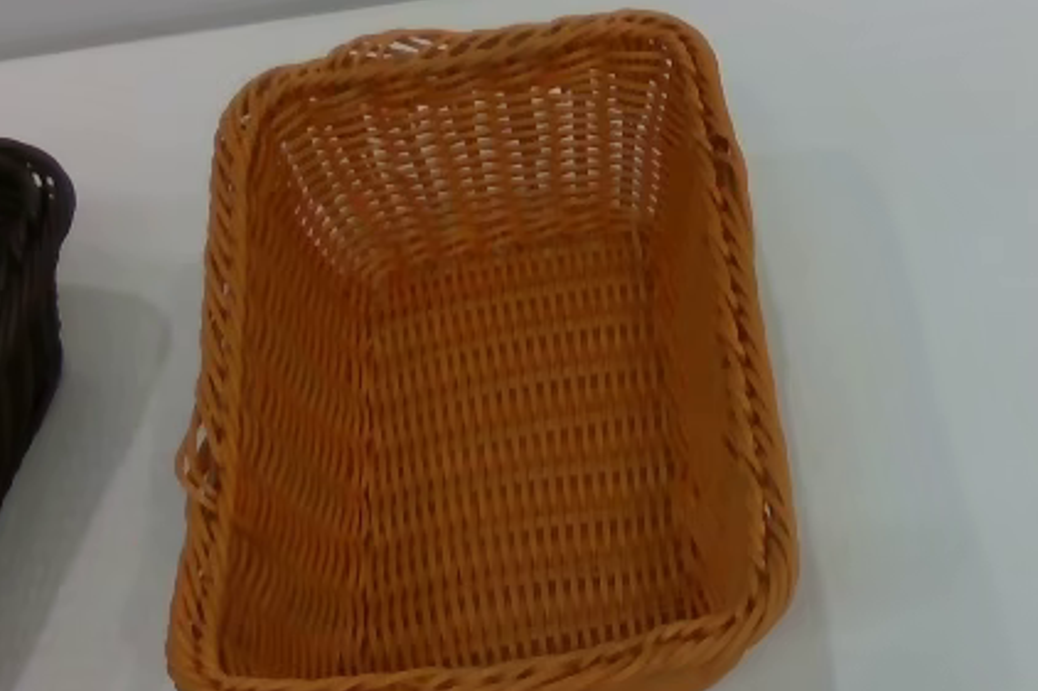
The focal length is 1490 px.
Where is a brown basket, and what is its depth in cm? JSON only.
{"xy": [483, 458], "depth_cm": 57.2}
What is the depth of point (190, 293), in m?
0.638
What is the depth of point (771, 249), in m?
0.606
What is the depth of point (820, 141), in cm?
63.2
